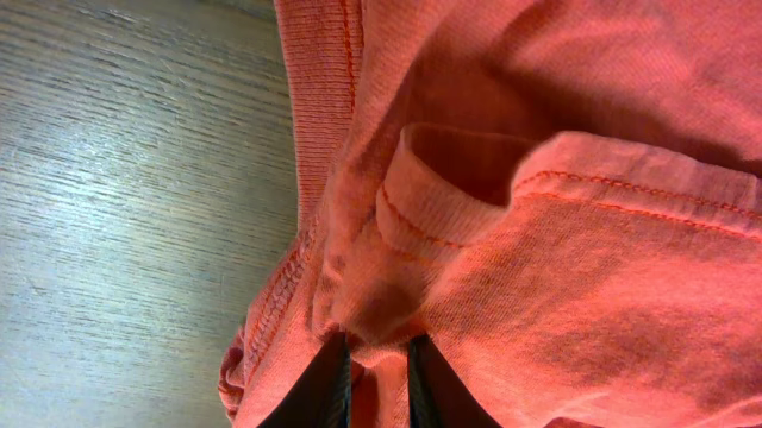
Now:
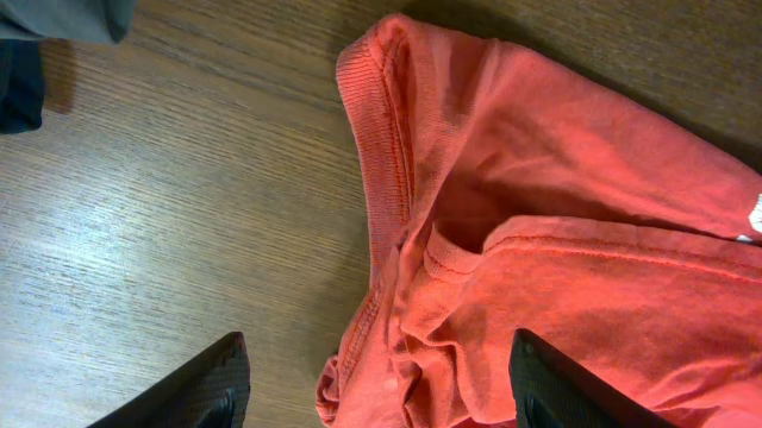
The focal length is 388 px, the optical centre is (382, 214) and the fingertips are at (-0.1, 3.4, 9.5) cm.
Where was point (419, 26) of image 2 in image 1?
out of view
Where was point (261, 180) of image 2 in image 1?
[188, 147]
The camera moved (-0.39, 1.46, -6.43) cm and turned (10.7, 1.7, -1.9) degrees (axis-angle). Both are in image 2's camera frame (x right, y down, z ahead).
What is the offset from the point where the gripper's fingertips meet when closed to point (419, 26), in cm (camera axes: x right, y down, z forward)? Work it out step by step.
Same point in image 1: out of view, so can't triangulate
Depth by eye ≈ 13.3 cm
Right of the camera = (x - centre x) × depth / focal length = (419 - 382) × 13.3 / 388 = 1.3 cm
Down from the camera = (y - centre y) × depth / focal length = (26 - 214) × 13.3 / 388 = -6.4 cm
From the fingertips = (right, down, depth) - fingertips = (1.3, -6.4, 13.3) - (-0.1, 3.4, 9.5) = (1.4, -9.8, 3.8) cm
Between the fingers? no
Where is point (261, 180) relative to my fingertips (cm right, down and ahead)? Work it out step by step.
Same point in image 1: (188, 147)
Lens distortion: small
Corrected for the turn = (188, 147) rotated by (-10.7, -1.7, 1.9) degrees = (178, 213)
Disparity in x = 178 - 261 = -83 px
Pixels from centre = 178 - 382 = -204 px
Depth = (focal length × move right - pixels from centre × move ahead) / disparity = (388 × (-0.39) - (-204) × (-6.43)) / (-83) = (-151.32 - 1311.72) / (-83) = -1463.04 / (-83) = 17.6 cm
Right of the camera = (x - centre x) × depth / focal length = (261 - 382) × 17.6 / 388 = -5.5 cm
Down from the camera = (y - centre y) × depth / focal length = (180 - 214) × 17.6 / 388 = -1.5 cm
From the fingertips = (right, down, depth) - fingertips = (-5.5, -1.5, 17.6) - (-0.1, 3.4, 9.5) = (-5.4, -4.9, 8.1) cm
Between the fingers? no
